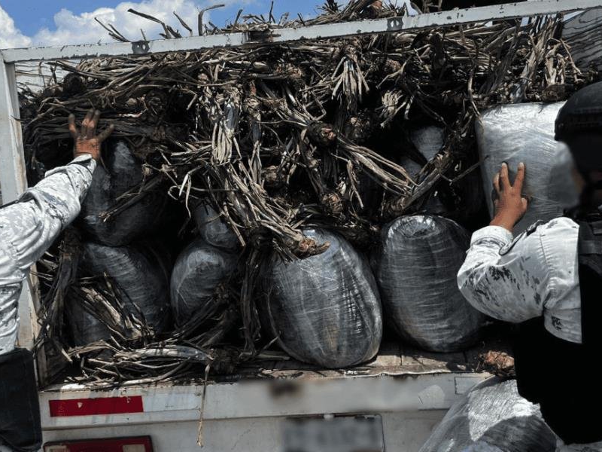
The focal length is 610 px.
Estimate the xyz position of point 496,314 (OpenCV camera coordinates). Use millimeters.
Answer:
(420, 190, 1294)

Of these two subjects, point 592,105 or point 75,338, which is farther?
point 75,338

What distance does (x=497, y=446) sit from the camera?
1582 millimetres

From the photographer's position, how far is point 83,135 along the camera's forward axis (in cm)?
214

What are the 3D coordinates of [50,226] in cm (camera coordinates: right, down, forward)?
(-77, 0, 186)

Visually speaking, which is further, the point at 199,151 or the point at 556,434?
the point at 199,151

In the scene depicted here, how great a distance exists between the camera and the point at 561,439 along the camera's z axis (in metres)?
1.34

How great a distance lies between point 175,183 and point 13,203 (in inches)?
19.6

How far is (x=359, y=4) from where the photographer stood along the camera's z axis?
261 centimetres

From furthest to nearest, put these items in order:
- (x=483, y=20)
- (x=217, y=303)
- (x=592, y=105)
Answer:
(x=217, y=303) → (x=483, y=20) → (x=592, y=105)

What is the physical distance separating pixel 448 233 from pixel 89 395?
130cm

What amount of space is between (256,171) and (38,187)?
0.70 metres

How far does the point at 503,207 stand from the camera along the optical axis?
4.93ft

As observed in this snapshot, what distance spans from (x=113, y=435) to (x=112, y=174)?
893 mm

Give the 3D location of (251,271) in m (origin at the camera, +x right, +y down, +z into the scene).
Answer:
(-0.17, 0.16, 2.09)

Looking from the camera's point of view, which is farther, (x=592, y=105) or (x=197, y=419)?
(x=197, y=419)

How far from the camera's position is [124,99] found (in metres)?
2.19

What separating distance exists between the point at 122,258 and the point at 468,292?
4.54ft

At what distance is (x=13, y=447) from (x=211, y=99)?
1.26 metres

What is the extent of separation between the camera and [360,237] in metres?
2.09

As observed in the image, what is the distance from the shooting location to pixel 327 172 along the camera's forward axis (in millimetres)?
2175

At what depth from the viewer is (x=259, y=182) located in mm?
2098

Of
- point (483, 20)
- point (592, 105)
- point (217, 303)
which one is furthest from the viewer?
point (217, 303)
